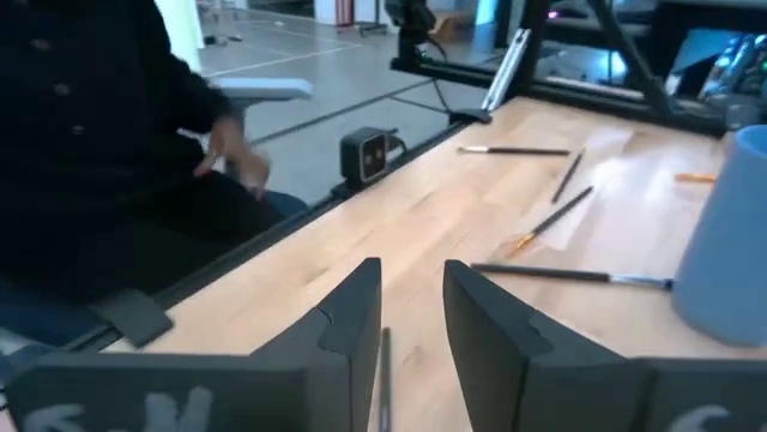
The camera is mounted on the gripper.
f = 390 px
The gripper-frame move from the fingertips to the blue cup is 20 cm to the right, 7 cm down and 11 cm forward.
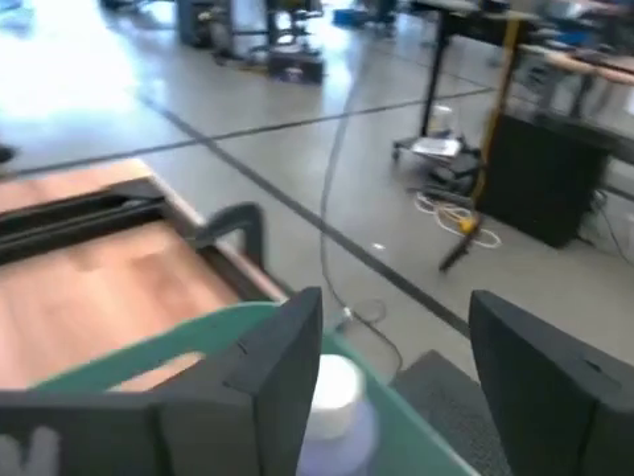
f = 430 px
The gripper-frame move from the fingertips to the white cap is 2 cm to the left, 6 cm down and 4 cm forward.
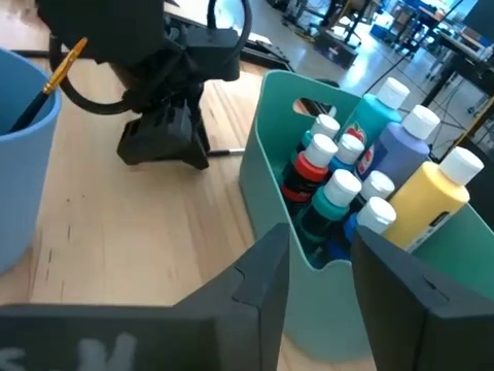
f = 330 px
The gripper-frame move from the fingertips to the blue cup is 13 cm to the left, 2 cm up and 4 cm forward.
